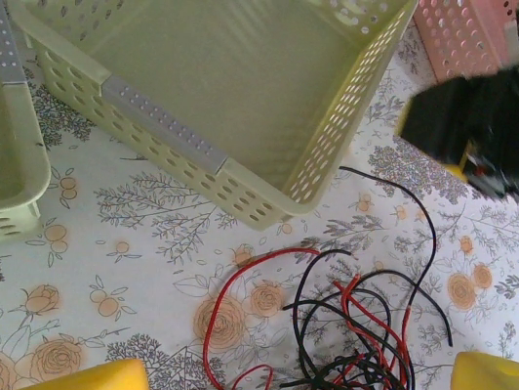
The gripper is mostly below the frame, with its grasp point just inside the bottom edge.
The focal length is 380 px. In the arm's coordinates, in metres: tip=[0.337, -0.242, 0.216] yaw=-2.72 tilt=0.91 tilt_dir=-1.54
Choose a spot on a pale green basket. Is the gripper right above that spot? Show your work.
Pale green basket: at (6, 200)
Spot straight below the gripper: (173, 378)
Gap right in the image ~ -0.098 m
Gap up in the image ~ 0.078 m
Image right, in the arm's axes = (cos(yaw), sin(yaw)) = (cos(-2.72), sin(-2.72)) = (-0.912, -0.409)
Image up, in the arm's axes = (-sin(yaw), cos(yaw)) = (0.409, -0.912)
Move = gap right * image right + gap up * image up = -0.098 * (-0.912, -0.409) + 0.078 * (0.409, -0.912) = (0.121, -0.031) m
Goal = tip + move = (0.337, -0.242) + (0.121, -0.031) = (0.458, -0.273) m
Length of the move = sqrt(0.121**2 + (-0.031)**2) = 0.125 m
Lined up (within 0.02 m)? 0.125 >= 0.02, so no
